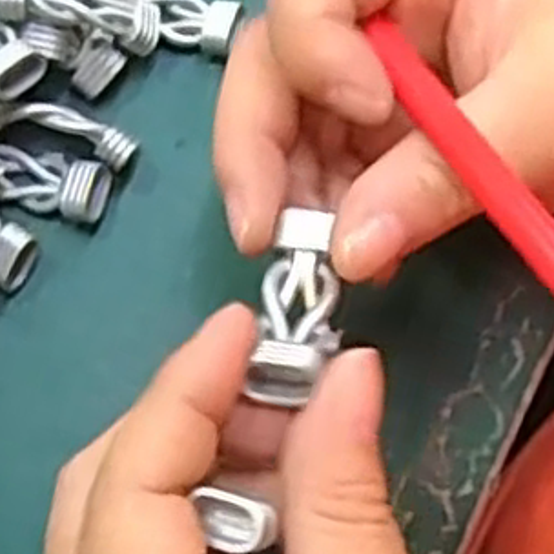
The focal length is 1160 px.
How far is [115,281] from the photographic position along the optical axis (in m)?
0.297

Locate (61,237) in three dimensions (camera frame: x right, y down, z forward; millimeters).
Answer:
(-56, -10, 298)

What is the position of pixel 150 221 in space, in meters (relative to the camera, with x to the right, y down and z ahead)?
(-0.033, -0.015, 0.303)

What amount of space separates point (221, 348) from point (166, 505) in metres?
0.031

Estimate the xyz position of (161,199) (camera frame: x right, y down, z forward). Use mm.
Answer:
(-31, -21, 305)

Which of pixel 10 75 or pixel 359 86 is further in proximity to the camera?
pixel 10 75

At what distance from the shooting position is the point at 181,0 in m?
0.313

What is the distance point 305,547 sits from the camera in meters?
0.202

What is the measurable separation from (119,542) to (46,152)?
13.8cm

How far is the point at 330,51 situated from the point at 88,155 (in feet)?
0.289

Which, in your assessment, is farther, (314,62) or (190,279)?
(190,279)

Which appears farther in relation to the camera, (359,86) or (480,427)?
(480,427)

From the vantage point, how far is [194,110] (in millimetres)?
311

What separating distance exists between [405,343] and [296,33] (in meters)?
0.100

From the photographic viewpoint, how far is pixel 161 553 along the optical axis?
188 mm

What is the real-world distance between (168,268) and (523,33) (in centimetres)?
11.2

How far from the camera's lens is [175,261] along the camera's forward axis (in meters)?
0.304

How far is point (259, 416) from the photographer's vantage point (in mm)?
218

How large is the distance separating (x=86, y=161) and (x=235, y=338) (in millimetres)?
97

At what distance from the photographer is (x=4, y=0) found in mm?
284

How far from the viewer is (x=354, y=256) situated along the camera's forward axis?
0.232m
